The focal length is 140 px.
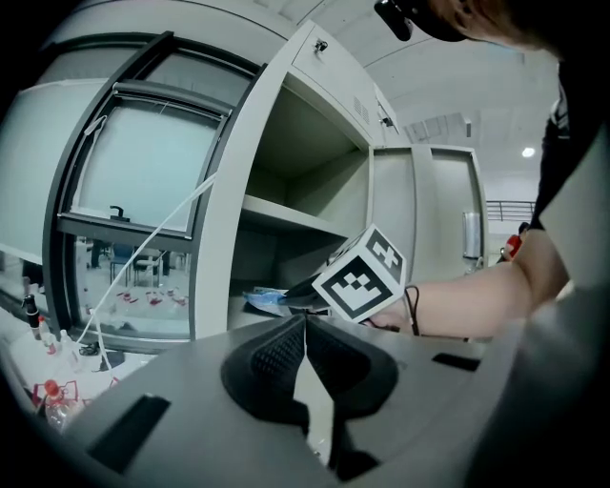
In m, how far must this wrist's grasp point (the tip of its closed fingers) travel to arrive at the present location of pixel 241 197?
0.121

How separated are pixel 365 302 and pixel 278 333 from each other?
0.088 m

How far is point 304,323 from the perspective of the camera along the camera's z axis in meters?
0.100

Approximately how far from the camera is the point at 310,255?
0.439 meters

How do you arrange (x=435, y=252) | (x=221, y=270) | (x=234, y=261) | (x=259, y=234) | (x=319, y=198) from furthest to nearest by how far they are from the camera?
(x=259, y=234)
(x=234, y=261)
(x=319, y=198)
(x=435, y=252)
(x=221, y=270)

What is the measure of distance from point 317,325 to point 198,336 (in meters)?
0.114

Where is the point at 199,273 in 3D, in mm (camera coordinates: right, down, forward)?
(-91, 25, 107)

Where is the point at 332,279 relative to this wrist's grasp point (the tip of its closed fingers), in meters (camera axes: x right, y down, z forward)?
(0.018, -0.019, 0.025)

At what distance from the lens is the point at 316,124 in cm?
26.5

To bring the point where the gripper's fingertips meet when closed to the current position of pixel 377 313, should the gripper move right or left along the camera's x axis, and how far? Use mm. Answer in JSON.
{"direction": "right", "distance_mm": 85}

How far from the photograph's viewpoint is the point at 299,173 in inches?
21.34

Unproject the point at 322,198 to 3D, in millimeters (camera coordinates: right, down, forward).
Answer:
(55, -141, 434)

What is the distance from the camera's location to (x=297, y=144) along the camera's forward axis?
1.169 ft

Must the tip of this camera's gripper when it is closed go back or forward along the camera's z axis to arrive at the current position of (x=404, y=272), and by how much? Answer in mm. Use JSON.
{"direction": "forward", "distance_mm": 20}

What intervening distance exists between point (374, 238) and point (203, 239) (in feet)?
0.522

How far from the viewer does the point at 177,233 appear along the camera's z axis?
582 millimetres

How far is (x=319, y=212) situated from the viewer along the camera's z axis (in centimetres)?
43.7

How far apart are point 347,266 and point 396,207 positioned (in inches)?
9.05

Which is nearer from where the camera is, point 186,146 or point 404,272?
point 404,272

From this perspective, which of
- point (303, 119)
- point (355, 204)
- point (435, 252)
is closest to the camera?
point (435, 252)

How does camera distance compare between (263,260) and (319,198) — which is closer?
(319,198)

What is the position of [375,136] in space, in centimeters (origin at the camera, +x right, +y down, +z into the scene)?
(19.2, -29.3, 31.6)

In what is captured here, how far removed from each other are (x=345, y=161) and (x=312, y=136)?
0.120 meters

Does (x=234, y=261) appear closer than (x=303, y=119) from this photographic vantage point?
No

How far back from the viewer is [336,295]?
136mm

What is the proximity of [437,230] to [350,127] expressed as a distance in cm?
27.5

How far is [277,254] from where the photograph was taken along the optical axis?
0.592 metres
